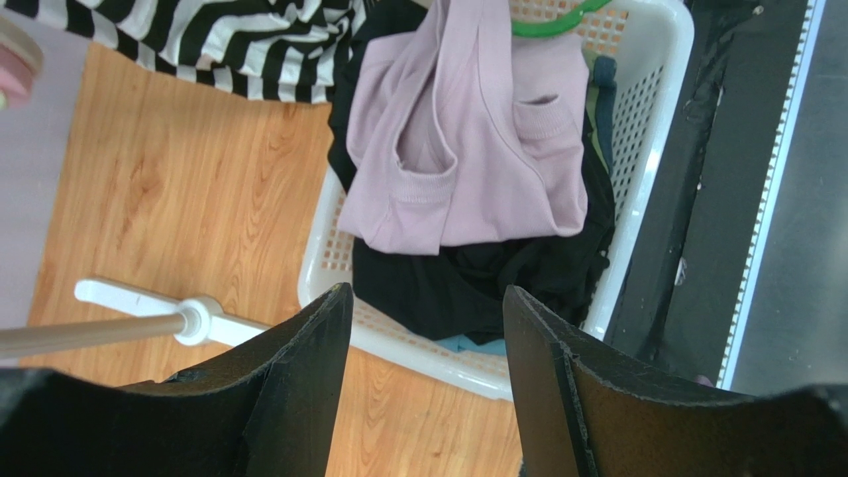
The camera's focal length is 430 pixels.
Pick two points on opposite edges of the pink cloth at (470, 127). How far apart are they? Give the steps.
Actual size ≈ 19.1 cm
Endpoints: (348, 126), (581, 128)
Size in pixels = √((581 - 348)² + (128 - 126)²) = 233 px
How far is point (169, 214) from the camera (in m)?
0.56
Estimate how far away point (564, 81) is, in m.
0.34
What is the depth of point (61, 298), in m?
0.60
